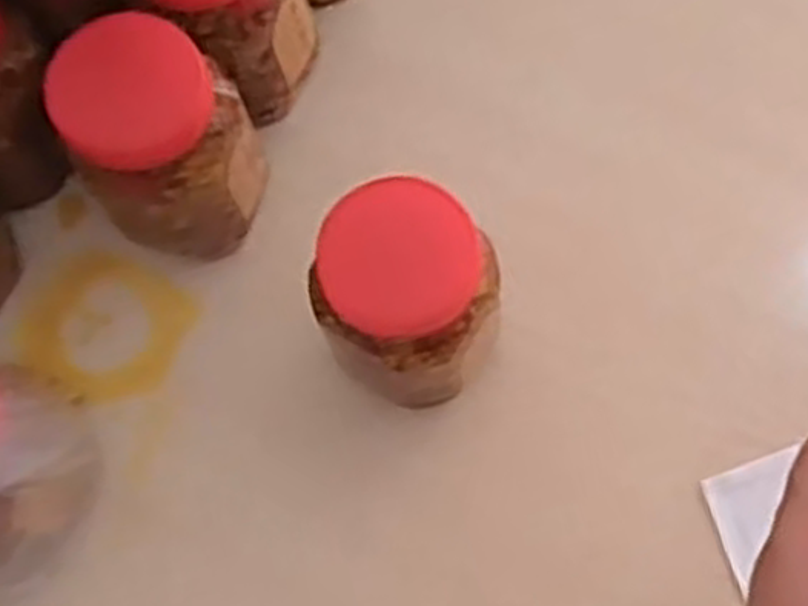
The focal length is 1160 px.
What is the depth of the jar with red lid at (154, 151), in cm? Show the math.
Endpoints: (99, 18), (223, 257)
Actual size ≈ 13.0 cm
Size in pixels = √((223 - 99)² + (257 - 18)²) = 269 px
Depth = focal length · actual size / size in pixels = 1160 · 13.0 / 269 = 56.1 cm
